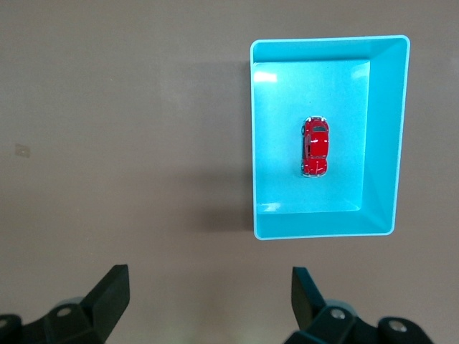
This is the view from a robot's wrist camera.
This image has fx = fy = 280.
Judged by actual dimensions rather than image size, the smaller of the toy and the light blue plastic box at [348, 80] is the toy.
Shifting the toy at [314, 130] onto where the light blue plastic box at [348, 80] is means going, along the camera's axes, 0.071 m right, 0.099 m up and 0.020 m forward.
